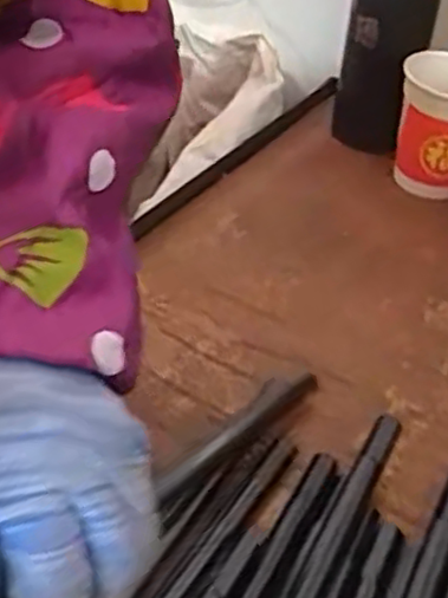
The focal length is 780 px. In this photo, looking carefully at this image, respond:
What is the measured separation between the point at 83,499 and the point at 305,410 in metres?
0.167

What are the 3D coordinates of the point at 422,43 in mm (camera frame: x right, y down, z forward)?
(141, -182, 538)

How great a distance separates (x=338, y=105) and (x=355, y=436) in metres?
0.316

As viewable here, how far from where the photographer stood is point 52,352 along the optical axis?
10.50 inches

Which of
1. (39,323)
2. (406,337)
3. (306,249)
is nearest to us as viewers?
(39,323)

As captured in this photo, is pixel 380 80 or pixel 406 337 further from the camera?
pixel 380 80

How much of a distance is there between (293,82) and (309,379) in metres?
0.379

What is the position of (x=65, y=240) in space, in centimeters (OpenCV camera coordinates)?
(-5.6, -2.1, 27.7)

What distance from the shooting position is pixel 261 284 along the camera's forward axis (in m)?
0.462

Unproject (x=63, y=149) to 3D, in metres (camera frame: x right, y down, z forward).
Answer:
(-0.058, -0.054, 0.280)

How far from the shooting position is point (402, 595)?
0.308 meters

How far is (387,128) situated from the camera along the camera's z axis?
21.96 inches

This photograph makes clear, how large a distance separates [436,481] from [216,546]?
103 millimetres

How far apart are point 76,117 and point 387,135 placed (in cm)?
33.2

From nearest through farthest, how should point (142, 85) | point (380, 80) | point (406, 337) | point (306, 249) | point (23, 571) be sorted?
1. point (23, 571)
2. point (142, 85)
3. point (406, 337)
4. point (306, 249)
5. point (380, 80)

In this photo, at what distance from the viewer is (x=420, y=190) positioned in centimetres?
54.4

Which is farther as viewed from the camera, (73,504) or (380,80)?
(380,80)

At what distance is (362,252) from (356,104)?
135mm

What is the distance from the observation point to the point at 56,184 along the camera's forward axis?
0.276 metres

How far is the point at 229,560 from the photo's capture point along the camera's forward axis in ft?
1.030

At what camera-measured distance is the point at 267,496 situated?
1.138 feet

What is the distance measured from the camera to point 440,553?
314mm

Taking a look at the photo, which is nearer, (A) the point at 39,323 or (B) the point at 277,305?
(A) the point at 39,323
